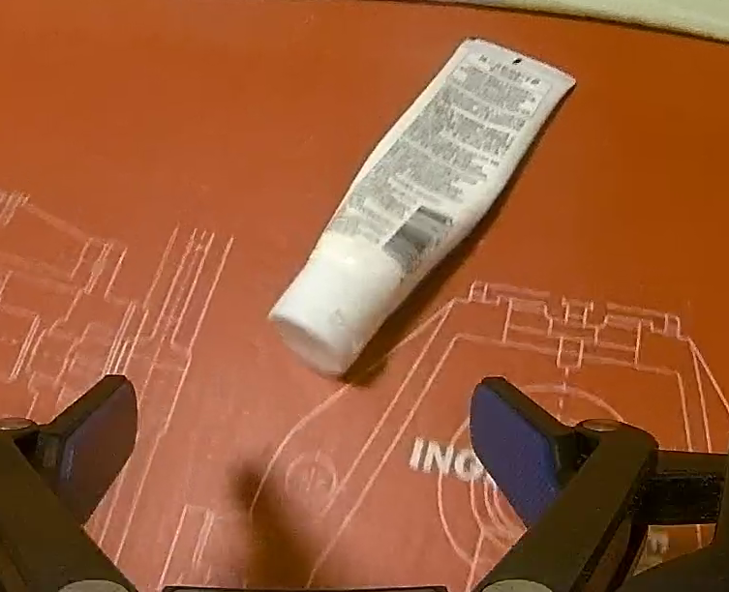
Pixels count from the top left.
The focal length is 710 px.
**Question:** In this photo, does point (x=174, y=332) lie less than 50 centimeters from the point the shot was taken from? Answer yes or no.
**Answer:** yes

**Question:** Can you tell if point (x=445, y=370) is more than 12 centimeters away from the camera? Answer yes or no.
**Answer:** yes

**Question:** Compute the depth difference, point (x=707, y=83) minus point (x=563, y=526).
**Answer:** 17.1 centimeters

